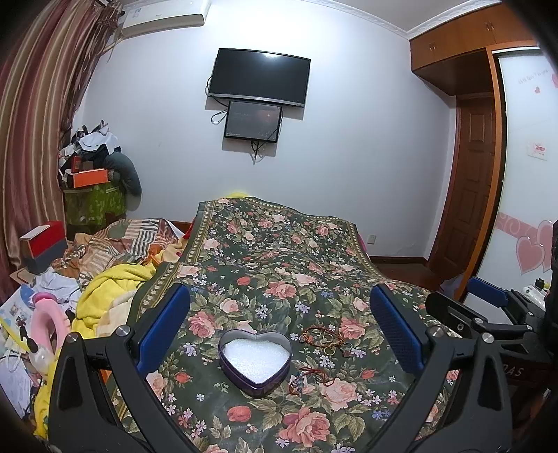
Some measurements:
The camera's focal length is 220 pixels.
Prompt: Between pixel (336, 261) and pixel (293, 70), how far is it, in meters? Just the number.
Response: 1.43

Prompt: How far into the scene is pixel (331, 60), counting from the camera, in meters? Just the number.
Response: 1.37

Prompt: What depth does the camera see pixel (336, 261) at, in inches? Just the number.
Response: 32

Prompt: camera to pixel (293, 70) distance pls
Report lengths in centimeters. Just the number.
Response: 134

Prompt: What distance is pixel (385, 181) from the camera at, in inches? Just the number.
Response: 69

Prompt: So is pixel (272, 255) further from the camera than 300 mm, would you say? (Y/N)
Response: Y

